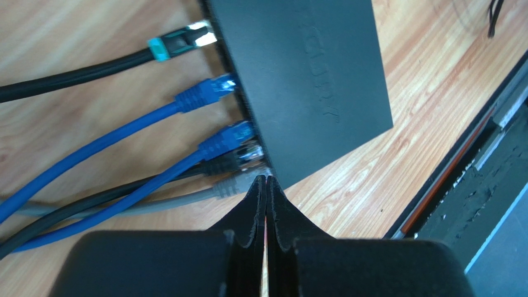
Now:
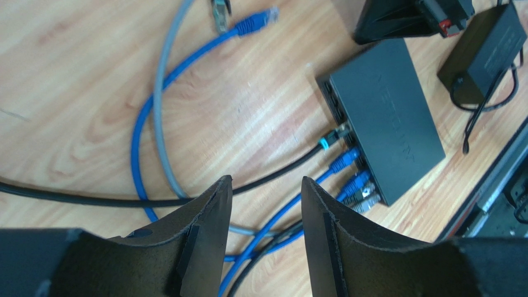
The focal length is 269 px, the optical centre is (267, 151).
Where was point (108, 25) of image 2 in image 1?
out of view
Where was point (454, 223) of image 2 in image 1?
[464, 143]
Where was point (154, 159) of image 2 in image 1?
out of view
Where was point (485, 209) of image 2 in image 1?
[502, 125]
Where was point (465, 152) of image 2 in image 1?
[490, 36]
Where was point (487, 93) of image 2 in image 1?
out of view
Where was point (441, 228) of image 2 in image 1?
[447, 149]
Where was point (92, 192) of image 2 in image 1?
out of view
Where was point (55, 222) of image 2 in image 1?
out of view
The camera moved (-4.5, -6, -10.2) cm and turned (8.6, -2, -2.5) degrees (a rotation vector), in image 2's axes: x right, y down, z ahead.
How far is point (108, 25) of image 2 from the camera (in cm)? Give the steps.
Same point in image 1: out of view, so can't triangulate
Depth ≈ 19.9 cm
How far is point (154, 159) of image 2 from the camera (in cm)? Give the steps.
Same point in image 1: out of view, so can't triangulate
Depth ≈ 22.2 cm
